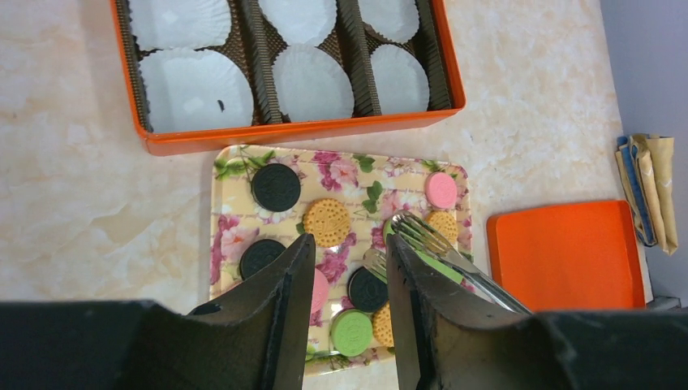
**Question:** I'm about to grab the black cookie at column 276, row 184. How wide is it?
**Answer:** My estimate is 4.6 cm.

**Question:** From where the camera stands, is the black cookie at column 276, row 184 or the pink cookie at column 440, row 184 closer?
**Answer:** The black cookie, I think.

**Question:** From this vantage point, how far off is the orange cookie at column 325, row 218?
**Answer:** I'd estimate 35.1 cm.

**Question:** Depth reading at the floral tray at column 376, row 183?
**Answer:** Somewhere near 39.1 cm.

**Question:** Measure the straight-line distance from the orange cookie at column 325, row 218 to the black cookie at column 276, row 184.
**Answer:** Somewhere around 6.0 cm.

